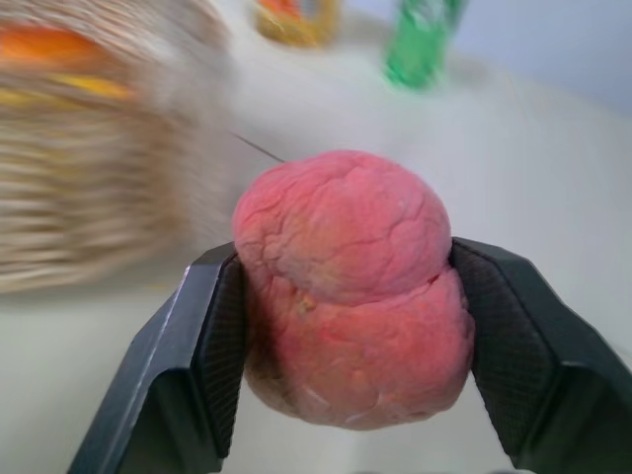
For this image, is the point at (x=402, y=311) less than 18 centimeters away from the camera?
A: No
B: Yes
=> B
For this image, is the point at (x=171, y=342) less than 3 centimeters away from the camera?
A: Yes
B: No
=> B
For this image, is the point at (x=328, y=191) less than 15 centimeters away from the camera?
A: No
B: Yes
=> B
For this image, is the point at (x=257, y=24) less than 100 centimeters away from the camera?
A: No
B: Yes
=> B
For this image, is the point at (x=232, y=326) less than 4 centimeters away from the camera?
A: No
B: Yes
=> A
For this image, is the point at (x=337, y=215) less than 4.4 centimeters away from the camera?
A: No
B: Yes
=> A
Camera distance of the point at (x=355, y=361)?
A: 13.3 centimeters
B: 43.8 centimeters
C: 24.2 centimeters
D: 7.4 centimeters
=> D
Please give distance of the point at (x=328, y=191) from the point at (x=337, y=215). I need it in cm.
=> 0.6 centimeters
